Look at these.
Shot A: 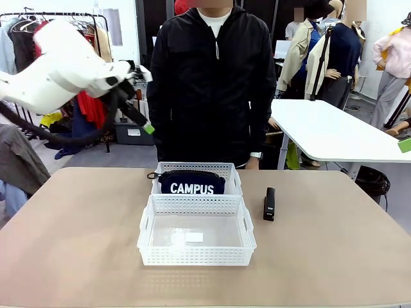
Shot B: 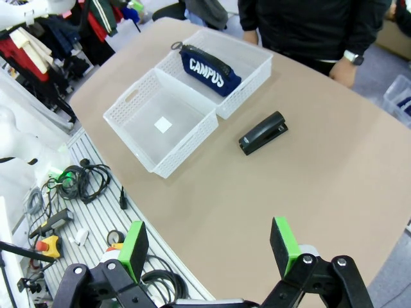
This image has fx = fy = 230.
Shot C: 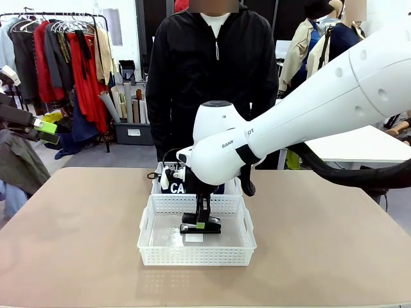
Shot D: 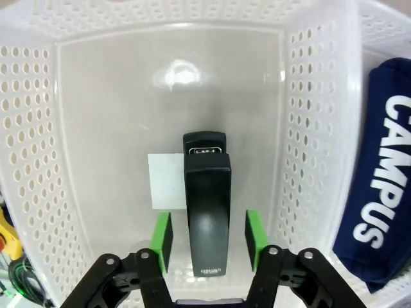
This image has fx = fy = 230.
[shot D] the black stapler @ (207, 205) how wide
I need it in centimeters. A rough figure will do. 3 cm
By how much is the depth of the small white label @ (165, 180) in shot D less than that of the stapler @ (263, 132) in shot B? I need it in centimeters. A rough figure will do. 31 cm
